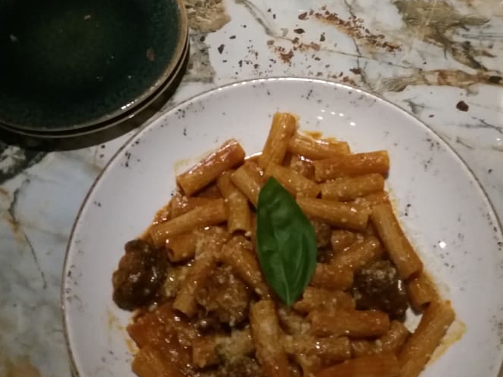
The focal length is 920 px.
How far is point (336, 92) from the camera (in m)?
0.650
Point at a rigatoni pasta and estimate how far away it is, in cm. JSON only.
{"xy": [248, 313], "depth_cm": 58.0}
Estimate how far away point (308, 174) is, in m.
0.642
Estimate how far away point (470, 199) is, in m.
0.606
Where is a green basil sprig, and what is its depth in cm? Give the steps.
Location: (284, 241)
Endpoints: (272, 177), (295, 299)
Span in pixels = √((295 − 272)² + (299 − 177)²) = 124 px
Real span ≈ 7.8 cm
Distance from the camera = focal length × real span / span in pixels = 920 × 7.8 / 124 = 57.9 cm
